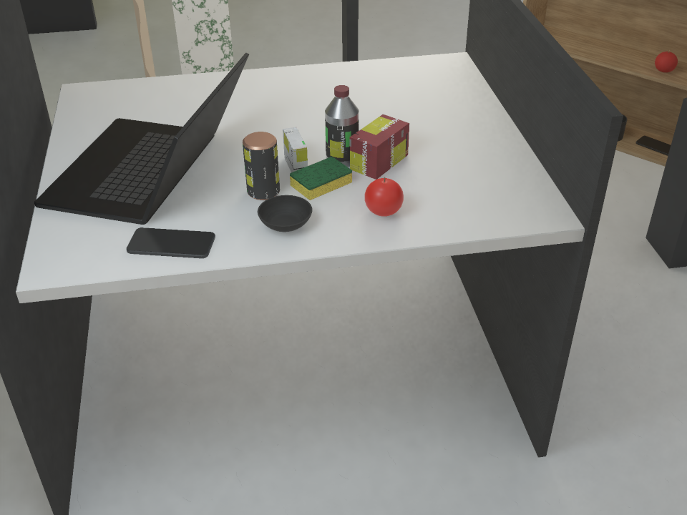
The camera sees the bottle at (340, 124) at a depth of 1.68m.
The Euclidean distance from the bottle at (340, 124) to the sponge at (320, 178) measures 0.12m.
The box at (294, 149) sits 1.66m from the camera.
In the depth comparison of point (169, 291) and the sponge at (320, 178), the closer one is the sponge at (320, 178).
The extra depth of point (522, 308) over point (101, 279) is 0.50m.
